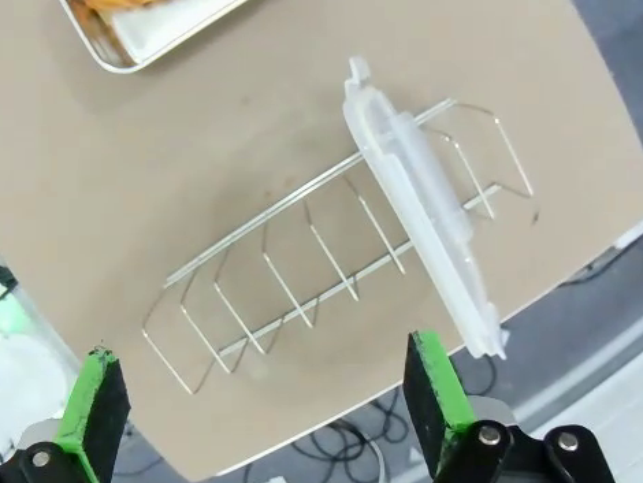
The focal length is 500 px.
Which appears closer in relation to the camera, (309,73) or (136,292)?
(309,73)

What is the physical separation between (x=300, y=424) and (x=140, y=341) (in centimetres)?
18.2

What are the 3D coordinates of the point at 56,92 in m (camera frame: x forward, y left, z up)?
(0.395, 0.237, 0.137)

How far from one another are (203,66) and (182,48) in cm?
2.4

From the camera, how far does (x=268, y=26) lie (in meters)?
0.39

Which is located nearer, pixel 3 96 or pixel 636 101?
pixel 3 96

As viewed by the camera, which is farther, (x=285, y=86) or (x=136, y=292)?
(x=136, y=292)

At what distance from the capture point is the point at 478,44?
0.40 metres

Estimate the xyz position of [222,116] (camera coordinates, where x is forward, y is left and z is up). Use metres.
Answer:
(0.408, 0.083, 0.105)

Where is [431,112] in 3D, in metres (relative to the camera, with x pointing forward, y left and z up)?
(0.409, -0.095, 0.109)

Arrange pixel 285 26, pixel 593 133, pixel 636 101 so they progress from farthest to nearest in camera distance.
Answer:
pixel 636 101 → pixel 593 133 → pixel 285 26

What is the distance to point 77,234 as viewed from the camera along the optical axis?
1.410ft

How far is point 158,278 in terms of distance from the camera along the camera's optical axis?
1.452ft

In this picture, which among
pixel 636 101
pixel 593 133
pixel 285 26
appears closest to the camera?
pixel 285 26

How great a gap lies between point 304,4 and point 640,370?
1.59 m

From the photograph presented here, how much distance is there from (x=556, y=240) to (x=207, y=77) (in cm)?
35.0

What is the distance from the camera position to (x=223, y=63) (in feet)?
1.30

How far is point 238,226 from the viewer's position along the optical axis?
1.417ft

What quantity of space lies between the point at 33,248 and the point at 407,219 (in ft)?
1.19

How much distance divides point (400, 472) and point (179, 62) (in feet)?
5.16

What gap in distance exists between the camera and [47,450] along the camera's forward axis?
8.6cm

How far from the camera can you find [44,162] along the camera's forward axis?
0.41 m

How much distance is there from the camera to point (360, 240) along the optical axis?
43.8 cm
